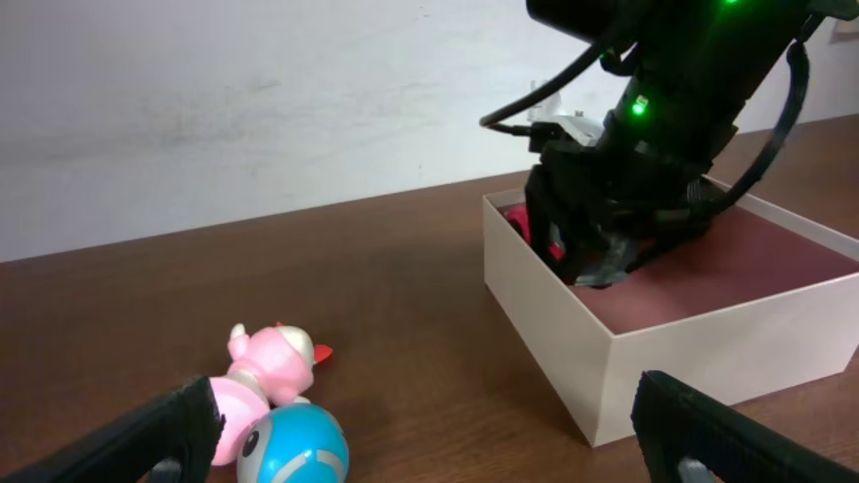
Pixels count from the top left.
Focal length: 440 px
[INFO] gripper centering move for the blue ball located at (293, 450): left 69 mm, down 120 mm
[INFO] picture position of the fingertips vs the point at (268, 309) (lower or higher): lower
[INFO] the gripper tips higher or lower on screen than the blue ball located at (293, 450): higher
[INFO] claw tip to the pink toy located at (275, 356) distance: 239 mm
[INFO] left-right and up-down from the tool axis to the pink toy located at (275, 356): left 108 mm, down 133 mm
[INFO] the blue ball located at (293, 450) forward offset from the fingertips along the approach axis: 80 mm
